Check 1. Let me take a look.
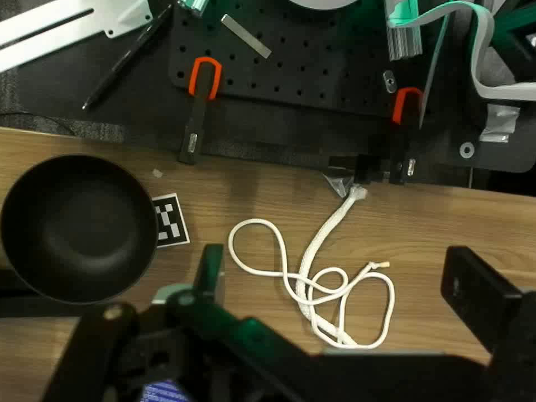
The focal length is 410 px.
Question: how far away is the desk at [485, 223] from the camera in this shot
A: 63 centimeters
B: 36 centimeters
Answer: A

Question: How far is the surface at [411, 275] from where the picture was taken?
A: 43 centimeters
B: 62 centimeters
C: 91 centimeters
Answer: B

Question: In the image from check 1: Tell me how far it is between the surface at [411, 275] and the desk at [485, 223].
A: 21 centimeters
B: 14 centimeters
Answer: B

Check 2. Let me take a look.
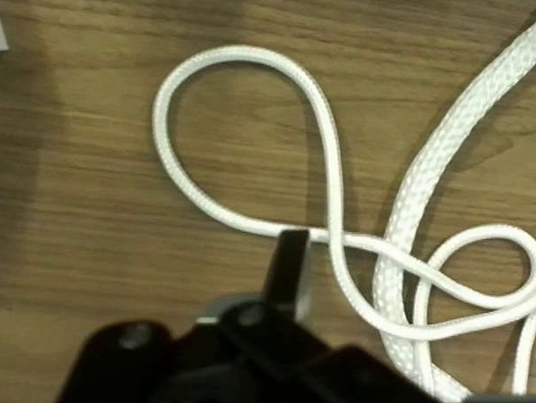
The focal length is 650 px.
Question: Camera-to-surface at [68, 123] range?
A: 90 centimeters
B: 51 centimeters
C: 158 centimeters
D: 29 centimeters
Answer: D

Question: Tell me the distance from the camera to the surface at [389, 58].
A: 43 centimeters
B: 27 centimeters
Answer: B

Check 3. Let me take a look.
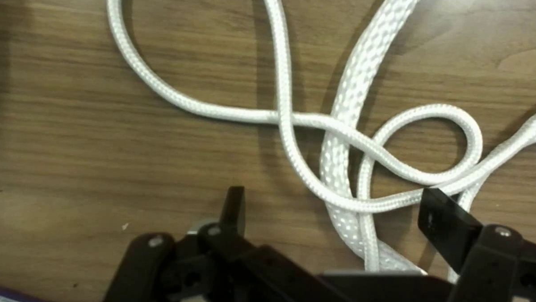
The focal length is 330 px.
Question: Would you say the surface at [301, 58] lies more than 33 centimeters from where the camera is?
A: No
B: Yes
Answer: A

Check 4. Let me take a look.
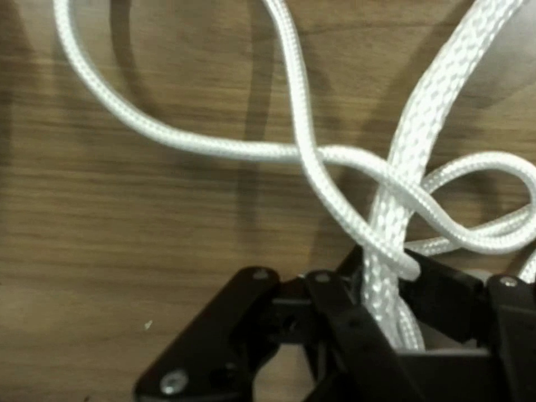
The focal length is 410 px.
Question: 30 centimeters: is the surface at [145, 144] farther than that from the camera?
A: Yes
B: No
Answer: B

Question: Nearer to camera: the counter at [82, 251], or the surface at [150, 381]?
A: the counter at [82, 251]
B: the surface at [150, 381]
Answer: B

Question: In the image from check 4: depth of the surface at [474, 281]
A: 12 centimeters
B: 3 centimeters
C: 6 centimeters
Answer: A

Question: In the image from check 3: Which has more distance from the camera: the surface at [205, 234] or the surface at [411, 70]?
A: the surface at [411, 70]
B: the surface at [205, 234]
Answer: A

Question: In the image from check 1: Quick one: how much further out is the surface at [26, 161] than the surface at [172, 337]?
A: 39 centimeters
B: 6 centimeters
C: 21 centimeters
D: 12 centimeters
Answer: A

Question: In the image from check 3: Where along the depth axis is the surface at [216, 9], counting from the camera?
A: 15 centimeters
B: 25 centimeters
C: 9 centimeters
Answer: A

